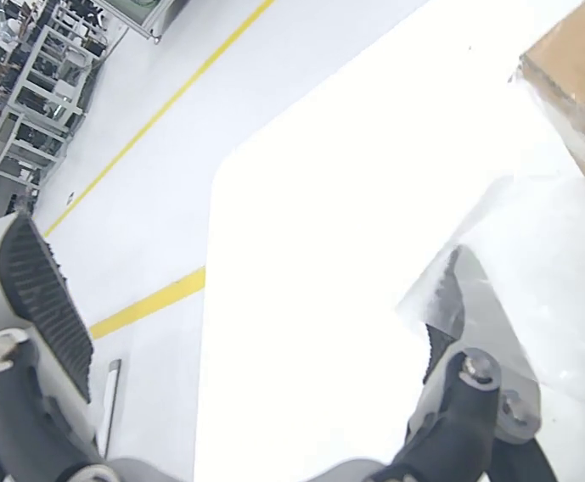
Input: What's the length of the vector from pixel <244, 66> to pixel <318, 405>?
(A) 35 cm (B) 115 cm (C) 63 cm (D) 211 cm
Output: D
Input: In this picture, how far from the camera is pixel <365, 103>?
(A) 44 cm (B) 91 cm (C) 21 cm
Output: A
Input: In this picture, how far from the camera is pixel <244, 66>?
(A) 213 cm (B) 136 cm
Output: A
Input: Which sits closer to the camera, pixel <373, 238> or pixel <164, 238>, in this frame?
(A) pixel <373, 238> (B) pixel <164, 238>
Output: A
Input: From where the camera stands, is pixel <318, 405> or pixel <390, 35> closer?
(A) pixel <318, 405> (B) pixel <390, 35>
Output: A
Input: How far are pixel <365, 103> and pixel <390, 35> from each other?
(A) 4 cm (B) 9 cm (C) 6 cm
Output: B
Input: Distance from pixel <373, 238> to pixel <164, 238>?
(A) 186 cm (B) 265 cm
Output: A
